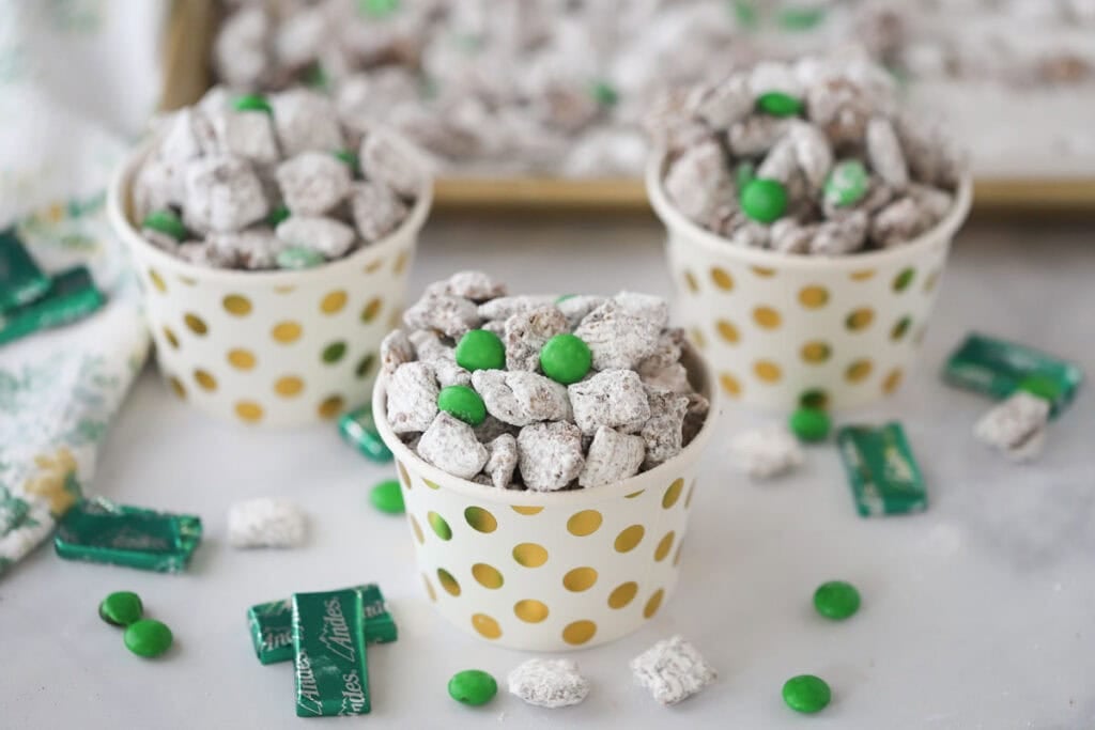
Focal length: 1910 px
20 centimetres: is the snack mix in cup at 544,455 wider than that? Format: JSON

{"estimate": false}

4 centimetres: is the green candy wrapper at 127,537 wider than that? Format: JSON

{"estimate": false}

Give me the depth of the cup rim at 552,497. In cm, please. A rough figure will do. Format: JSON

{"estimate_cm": 49}

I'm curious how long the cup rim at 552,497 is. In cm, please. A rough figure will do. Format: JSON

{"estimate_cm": 8}

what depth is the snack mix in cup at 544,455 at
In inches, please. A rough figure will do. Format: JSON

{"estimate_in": 19}

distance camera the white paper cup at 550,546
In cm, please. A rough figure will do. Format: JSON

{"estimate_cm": 50}

